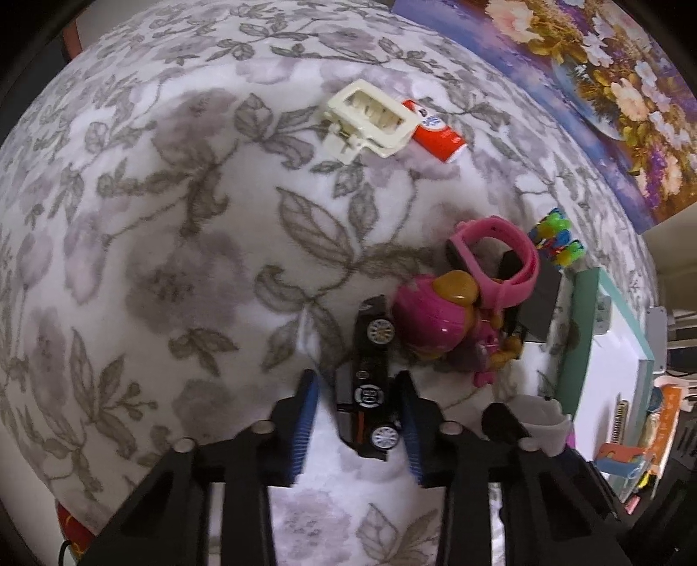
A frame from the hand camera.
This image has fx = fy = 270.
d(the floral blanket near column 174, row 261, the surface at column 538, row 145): 32.5cm
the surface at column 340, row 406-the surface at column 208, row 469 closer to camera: the surface at column 208, row 469
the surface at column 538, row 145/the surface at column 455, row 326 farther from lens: the surface at column 538, row 145
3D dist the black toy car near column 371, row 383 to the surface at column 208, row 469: 7.2cm
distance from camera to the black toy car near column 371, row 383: 10.8cm
